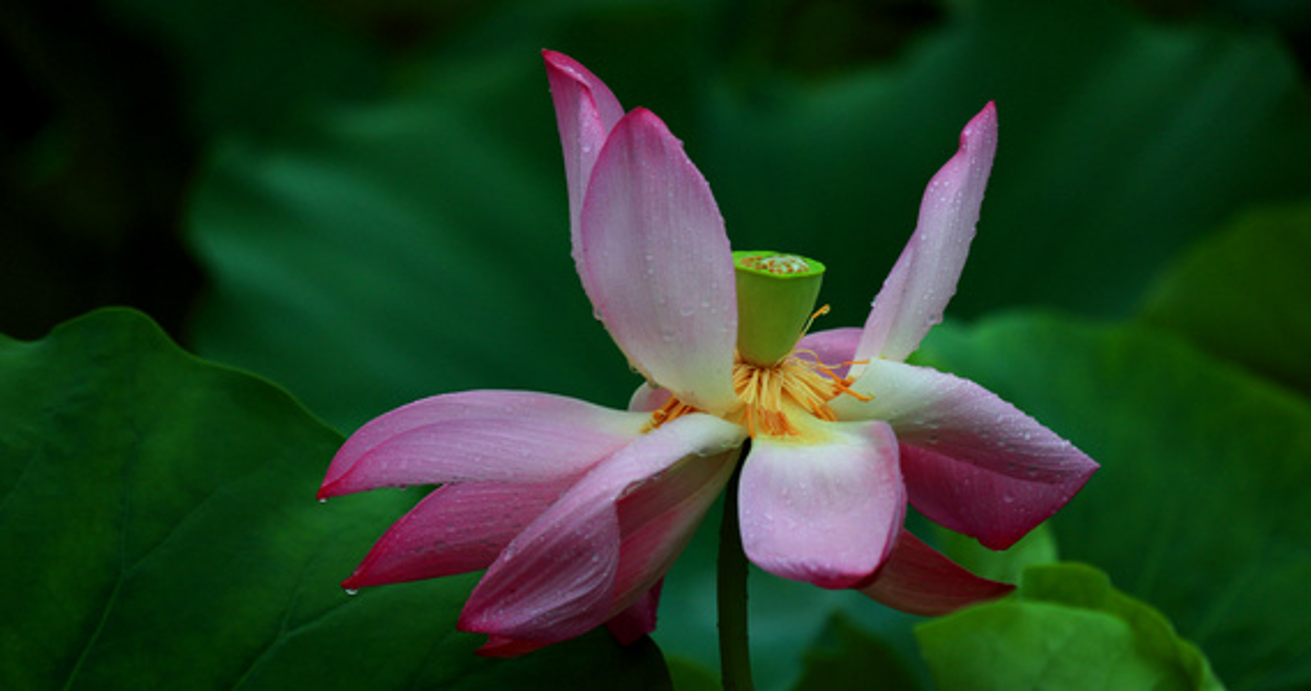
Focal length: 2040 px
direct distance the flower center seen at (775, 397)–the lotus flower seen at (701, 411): 22 mm
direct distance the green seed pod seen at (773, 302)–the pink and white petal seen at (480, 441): 94 mm
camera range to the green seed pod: 572 mm
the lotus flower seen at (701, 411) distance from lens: 573 mm
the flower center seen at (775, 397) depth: 577 mm
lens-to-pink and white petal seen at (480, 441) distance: 537 mm
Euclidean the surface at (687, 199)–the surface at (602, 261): 29 mm
